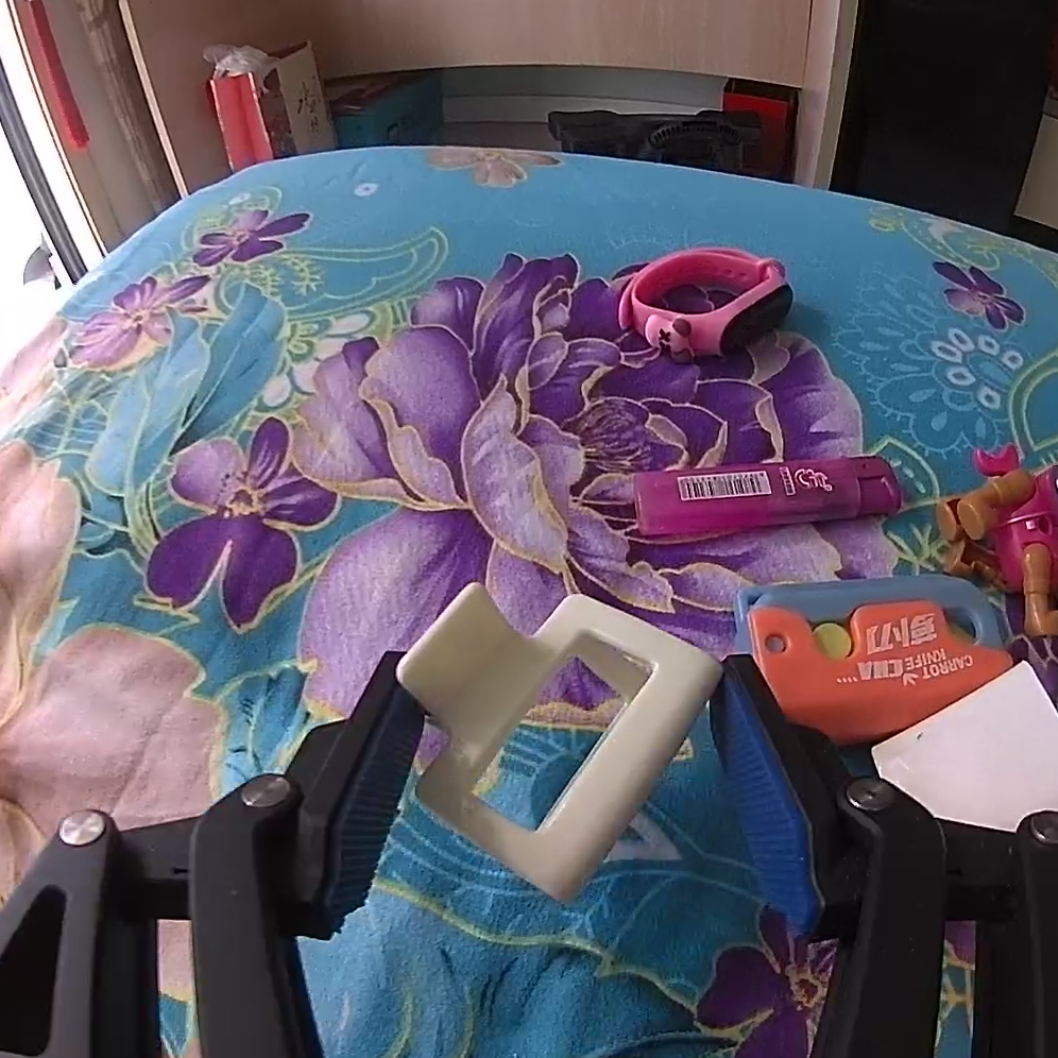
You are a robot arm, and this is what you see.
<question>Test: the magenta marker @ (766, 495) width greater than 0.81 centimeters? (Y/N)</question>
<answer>Y</answer>
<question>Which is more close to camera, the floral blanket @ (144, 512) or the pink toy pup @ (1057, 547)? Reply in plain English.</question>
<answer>In the depth comparison of the floral blanket @ (144, 512) and the pink toy pup @ (1057, 547), the closer one is the pink toy pup.</answer>
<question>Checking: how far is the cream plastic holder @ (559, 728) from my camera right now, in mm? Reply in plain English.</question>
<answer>From where the picture was taken, the cream plastic holder @ (559, 728) is about 149 millimeters away.</answer>
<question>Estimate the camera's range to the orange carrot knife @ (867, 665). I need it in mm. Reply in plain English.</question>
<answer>From the viewpoint of this photo, the orange carrot knife @ (867, 665) is 135 millimeters away.</answer>
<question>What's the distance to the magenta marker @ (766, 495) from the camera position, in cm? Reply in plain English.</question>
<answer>Seen from the camera, the magenta marker @ (766, 495) lies at a depth of 18.0 centimeters.</answer>
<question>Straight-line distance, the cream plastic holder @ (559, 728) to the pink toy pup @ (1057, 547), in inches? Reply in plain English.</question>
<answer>The pink toy pup @ (1057, 547) lies at a distance from the cream plastic holder @ (559, 728) of about 5.8 inches.</answer>
